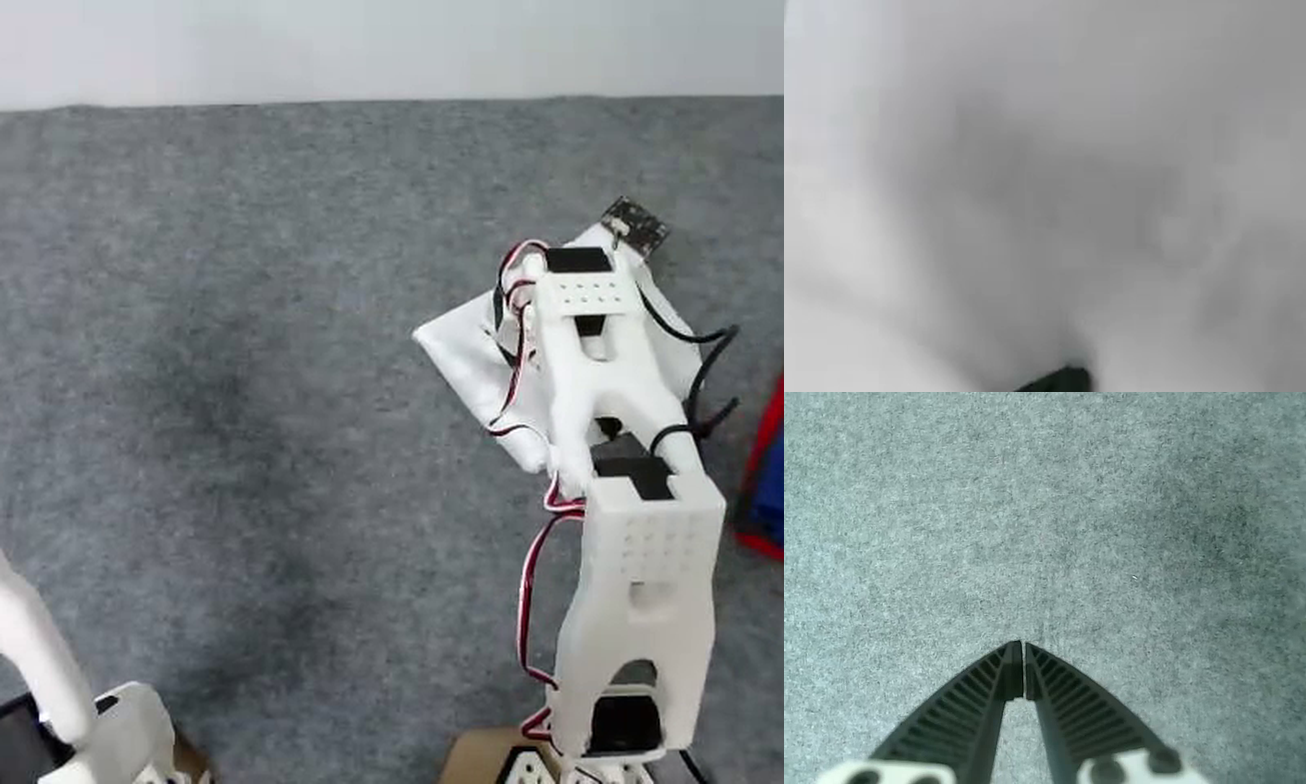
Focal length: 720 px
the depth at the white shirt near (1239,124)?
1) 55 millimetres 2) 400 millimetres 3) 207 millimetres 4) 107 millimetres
4) 107 millimetres
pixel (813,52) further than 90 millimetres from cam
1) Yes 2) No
1) Yes
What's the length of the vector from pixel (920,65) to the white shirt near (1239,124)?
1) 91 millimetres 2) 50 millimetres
2) 50 millimetres
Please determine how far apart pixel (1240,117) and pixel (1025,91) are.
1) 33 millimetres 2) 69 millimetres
1) 33 millimetres
